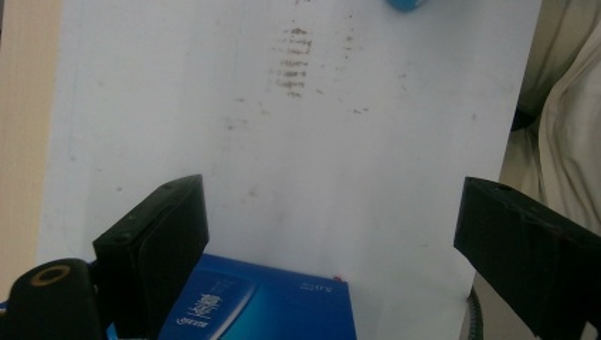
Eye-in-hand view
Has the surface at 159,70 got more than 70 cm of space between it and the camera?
No.
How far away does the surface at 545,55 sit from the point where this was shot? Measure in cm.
42.3 cm.
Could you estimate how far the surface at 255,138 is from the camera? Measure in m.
0.333 m.
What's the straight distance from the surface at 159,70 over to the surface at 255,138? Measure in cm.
12.9 cm.
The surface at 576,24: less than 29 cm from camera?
No.
